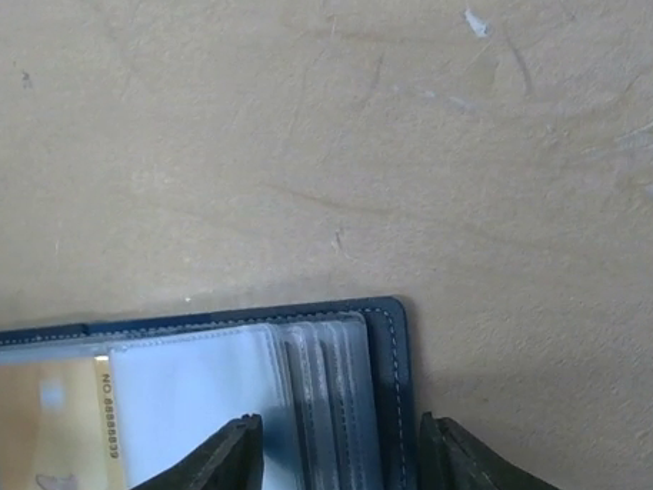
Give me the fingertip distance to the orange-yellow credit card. 102 mm
